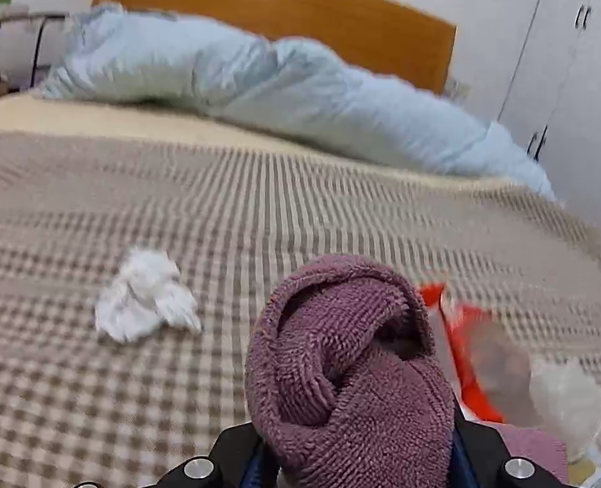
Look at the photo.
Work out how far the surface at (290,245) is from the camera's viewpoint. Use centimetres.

39.2 cm

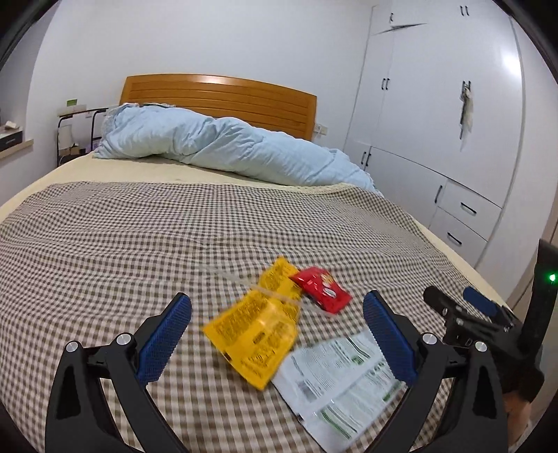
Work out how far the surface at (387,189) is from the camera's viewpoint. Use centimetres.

150.9 cm

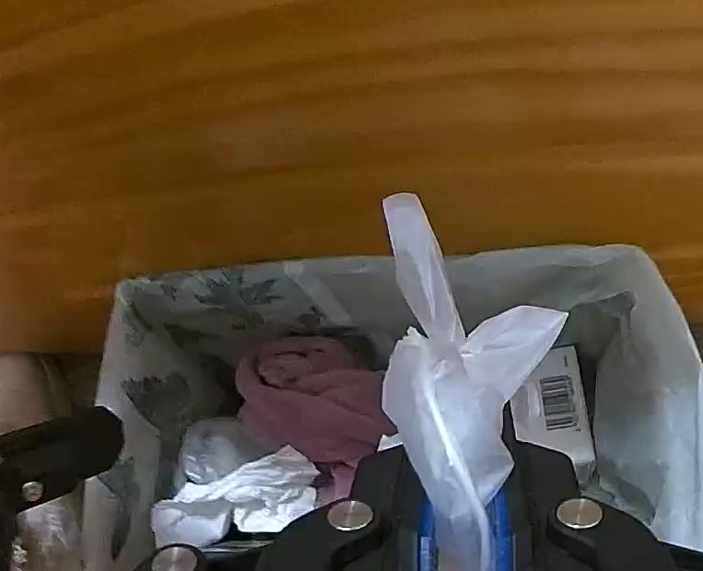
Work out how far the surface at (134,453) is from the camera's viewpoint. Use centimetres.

26.3 cm

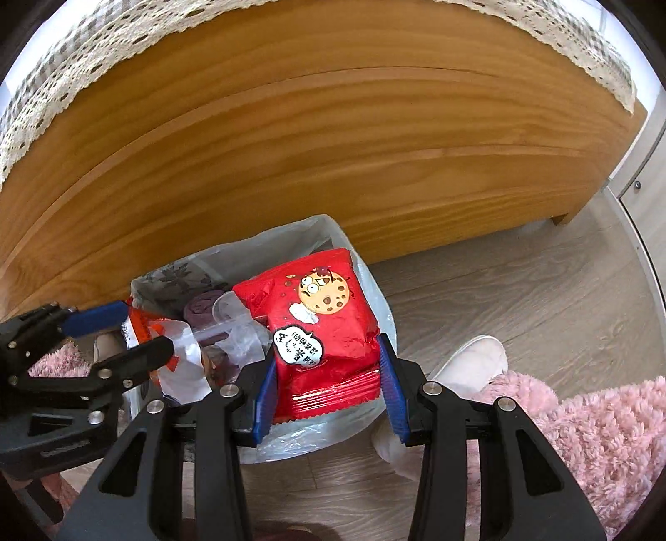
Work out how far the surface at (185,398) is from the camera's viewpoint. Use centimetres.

18.6 cm

